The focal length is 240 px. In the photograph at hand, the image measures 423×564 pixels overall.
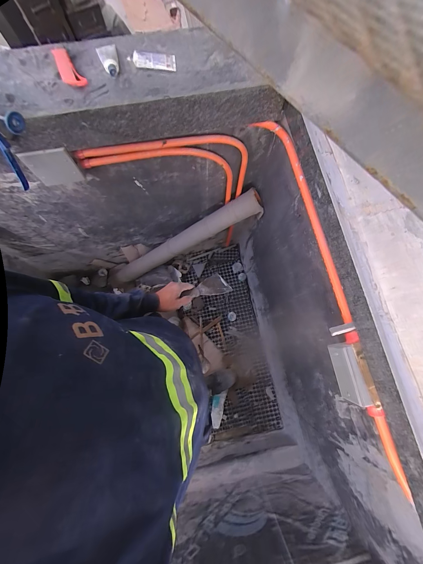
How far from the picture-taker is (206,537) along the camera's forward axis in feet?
2.704

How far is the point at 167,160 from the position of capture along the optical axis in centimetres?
76.2

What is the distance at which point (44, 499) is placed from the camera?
142 mm

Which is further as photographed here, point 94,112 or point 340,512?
point 340,512

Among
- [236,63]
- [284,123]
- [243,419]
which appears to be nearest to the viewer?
[236,63]

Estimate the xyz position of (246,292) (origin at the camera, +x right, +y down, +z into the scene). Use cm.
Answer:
(24.3, 7.1, 161.8)

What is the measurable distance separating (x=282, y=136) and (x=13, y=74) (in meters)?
0.642

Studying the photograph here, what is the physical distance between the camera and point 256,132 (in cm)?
75.7

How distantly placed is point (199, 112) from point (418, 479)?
0.875 meters

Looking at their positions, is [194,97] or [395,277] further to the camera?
[194,97]

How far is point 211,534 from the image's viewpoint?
835mm

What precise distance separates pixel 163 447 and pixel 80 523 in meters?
0.099

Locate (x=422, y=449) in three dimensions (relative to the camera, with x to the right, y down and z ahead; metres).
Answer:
(0.347, 0.276, 0.388)

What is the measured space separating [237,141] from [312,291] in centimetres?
52.1

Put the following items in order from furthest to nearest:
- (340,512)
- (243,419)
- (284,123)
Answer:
(243,419), (340,512), (284,123)

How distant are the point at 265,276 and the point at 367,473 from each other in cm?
81.8

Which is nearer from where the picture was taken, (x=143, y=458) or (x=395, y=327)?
(x=143, y=458)

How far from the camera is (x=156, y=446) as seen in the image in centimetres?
23.4

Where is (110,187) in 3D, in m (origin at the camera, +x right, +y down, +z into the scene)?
(-0.361, -0.339, 0.841)

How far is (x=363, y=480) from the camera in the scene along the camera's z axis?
2.019 feet

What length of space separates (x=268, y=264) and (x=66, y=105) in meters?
0.902

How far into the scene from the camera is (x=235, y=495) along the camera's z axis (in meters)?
1.010

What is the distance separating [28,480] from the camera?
0.461 feet
